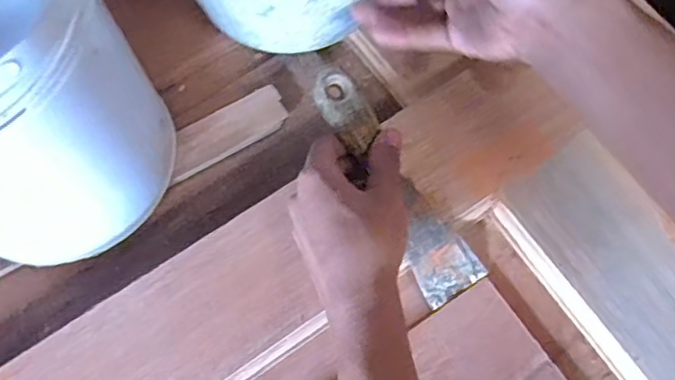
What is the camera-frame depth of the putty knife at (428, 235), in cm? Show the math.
Edges: (318, 74), (466, 288)
Physical size across the view ≈ 18.1 cm
Size in pixels = √((466 - 318)² + (288 - 74)²) = 260 px
Focal length ≈ 590 px
Depth = focal length × physical size / size in pixels = 590 × 18.1 / 260 = 41.1 cm
